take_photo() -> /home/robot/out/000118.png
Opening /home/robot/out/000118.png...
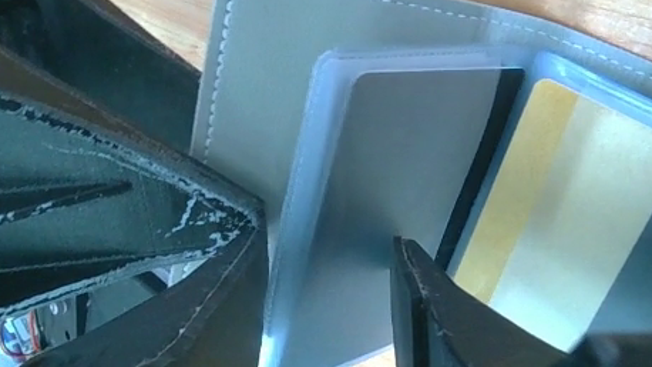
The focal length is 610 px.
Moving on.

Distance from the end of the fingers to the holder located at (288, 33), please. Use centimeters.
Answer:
5.2
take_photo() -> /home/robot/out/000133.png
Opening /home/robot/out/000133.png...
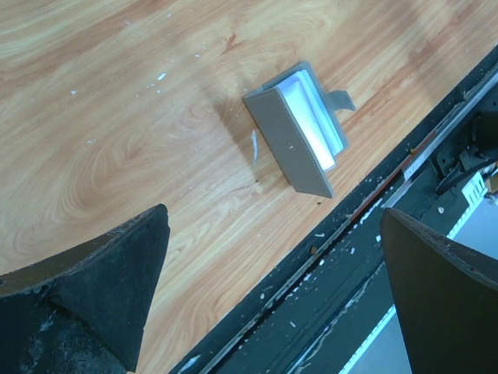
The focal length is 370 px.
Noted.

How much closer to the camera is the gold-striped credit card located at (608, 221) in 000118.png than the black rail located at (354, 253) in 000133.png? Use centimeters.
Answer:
28.8
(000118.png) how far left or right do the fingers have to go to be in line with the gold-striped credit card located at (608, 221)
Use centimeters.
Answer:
right 6.6
